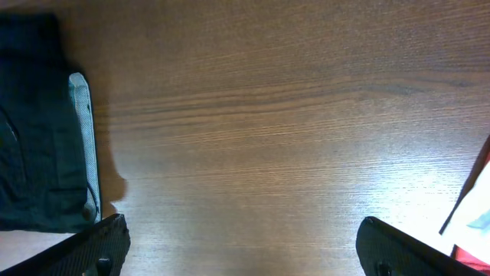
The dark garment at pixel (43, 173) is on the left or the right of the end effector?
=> Left.
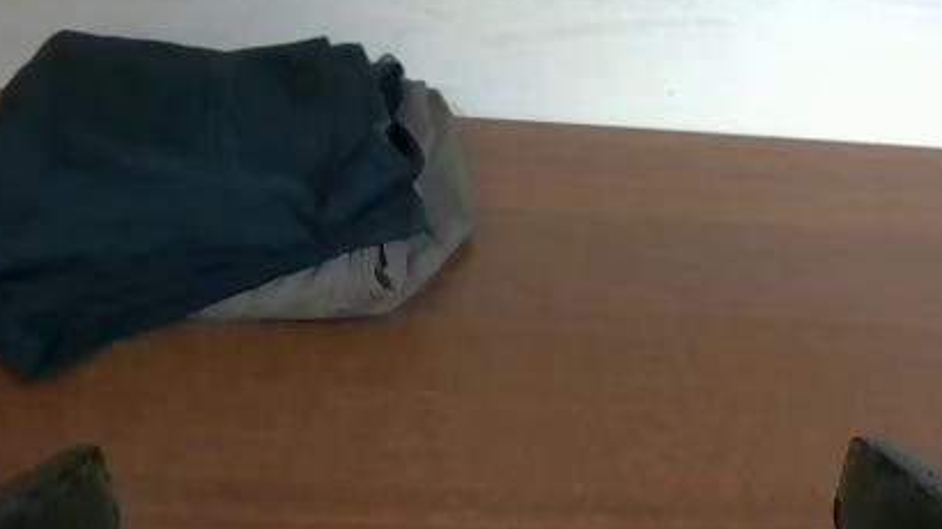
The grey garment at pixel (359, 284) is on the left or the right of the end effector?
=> Left.
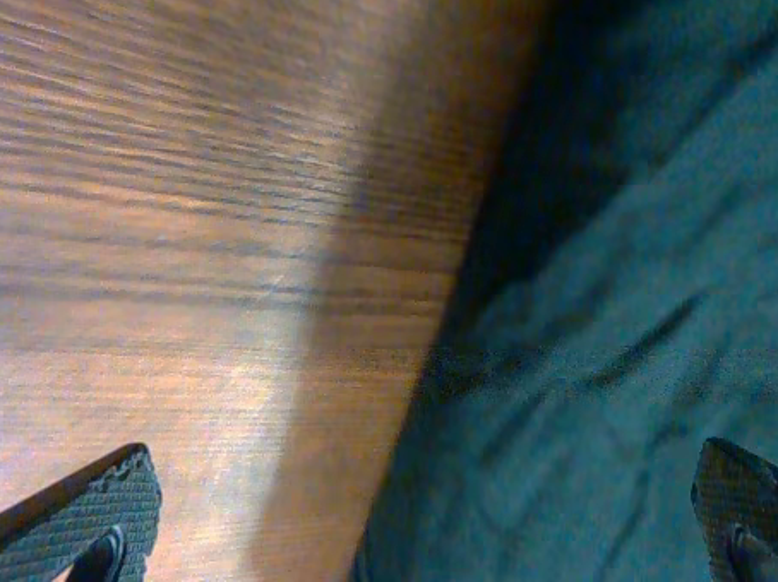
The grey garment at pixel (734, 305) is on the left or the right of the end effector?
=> Right.
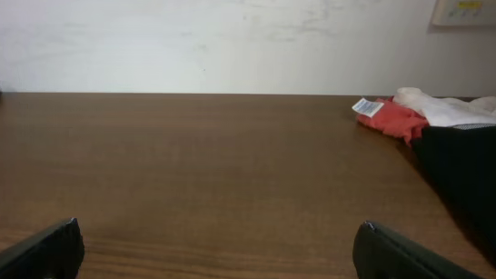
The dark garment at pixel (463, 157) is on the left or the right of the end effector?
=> Right.
